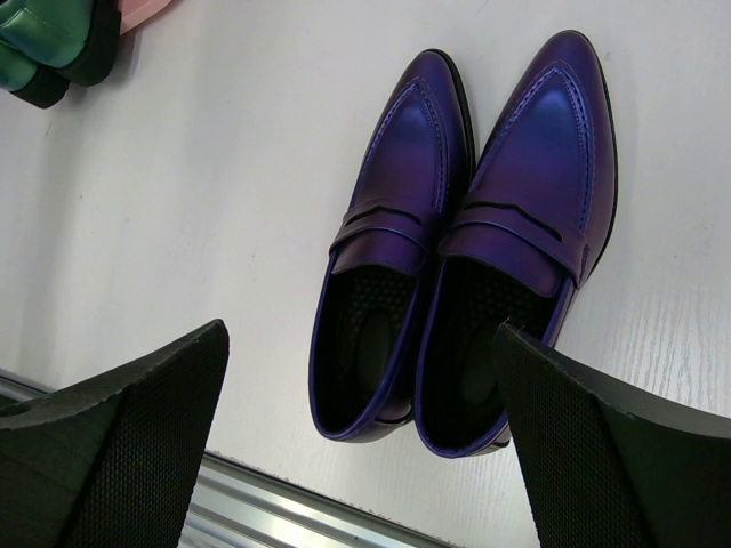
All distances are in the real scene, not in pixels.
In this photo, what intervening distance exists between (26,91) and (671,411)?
2.189 feet

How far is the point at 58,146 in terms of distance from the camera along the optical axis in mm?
576

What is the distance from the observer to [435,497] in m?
0.349

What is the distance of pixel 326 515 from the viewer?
384 mm

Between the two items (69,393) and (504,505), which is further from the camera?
(504,505)

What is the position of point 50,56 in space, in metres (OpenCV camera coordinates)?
(-0.336, -0.231, 0.471)

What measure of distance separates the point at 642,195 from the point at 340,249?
0.705 ft

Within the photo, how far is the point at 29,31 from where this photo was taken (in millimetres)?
445

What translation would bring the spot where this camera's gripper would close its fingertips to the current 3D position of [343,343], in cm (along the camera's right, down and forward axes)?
(-1.5, 3.5, 19.1)

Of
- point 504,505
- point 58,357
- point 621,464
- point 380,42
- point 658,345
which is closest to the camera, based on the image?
point 621,464

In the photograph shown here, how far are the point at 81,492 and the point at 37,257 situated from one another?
62.9cm

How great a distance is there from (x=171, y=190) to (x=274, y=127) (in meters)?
0.142

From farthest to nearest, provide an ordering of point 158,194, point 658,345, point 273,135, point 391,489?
point 158,194, point 273,135, point 391,489, point 658,345

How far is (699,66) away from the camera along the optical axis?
0.304 meters

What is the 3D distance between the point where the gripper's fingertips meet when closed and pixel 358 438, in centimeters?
16.0

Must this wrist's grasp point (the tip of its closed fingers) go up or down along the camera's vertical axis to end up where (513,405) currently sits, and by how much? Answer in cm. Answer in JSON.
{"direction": "down", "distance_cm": 1.9}

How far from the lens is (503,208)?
27.2 cm

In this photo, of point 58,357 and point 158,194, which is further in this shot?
point 58,357

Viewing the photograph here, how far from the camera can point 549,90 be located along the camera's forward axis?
289 mm

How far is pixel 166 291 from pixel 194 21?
30.5 cm

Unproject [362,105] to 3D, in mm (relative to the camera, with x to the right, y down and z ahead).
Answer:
(-4, -152, 404)

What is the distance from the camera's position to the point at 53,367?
1.782 ft

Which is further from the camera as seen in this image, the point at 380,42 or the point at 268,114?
the point at 268,114

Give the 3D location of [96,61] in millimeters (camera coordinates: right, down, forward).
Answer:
(-301, -237, 493)

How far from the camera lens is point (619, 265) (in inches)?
12.31

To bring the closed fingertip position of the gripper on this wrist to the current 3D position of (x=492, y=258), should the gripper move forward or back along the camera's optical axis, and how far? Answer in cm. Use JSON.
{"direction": "forward", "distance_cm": 10.1}

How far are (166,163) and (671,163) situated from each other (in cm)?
47.6
